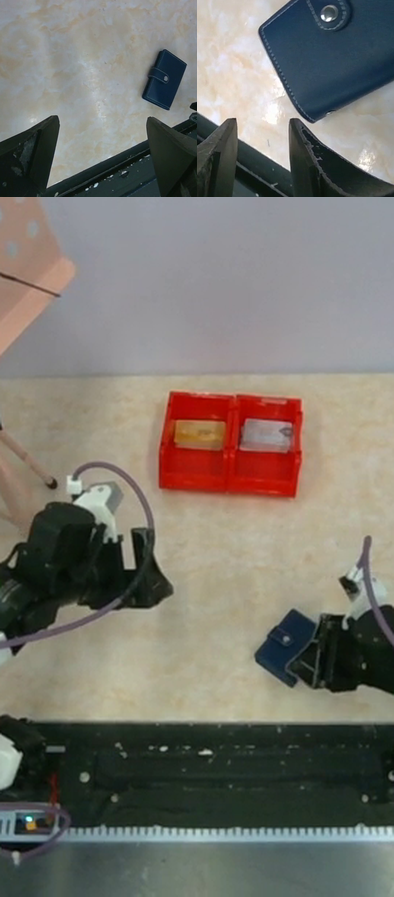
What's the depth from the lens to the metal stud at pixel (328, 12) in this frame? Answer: 17.1 centimeters
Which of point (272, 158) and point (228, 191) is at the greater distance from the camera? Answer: point (272, 158)
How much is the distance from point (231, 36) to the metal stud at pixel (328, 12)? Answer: 10.0 centimeters
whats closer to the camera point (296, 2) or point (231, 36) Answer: point (296, 2)
